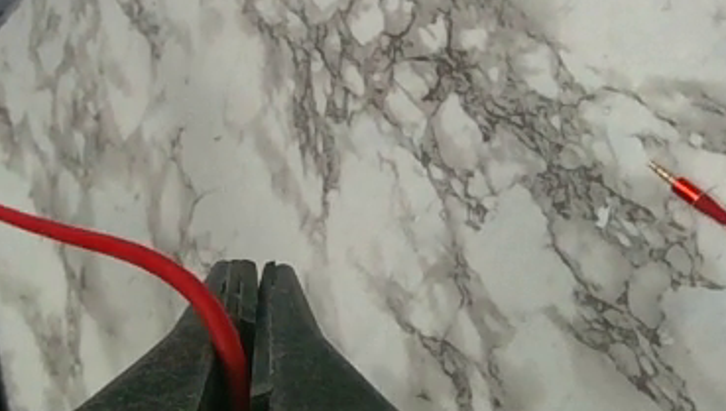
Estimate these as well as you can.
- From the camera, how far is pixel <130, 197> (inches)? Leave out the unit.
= 22
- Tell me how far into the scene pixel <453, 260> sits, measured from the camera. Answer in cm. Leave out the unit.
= 40
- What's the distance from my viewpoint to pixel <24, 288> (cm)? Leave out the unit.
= 60
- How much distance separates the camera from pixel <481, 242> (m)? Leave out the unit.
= 0.40
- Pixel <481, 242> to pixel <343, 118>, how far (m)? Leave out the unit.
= 0.11
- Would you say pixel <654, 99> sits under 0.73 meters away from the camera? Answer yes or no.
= yes
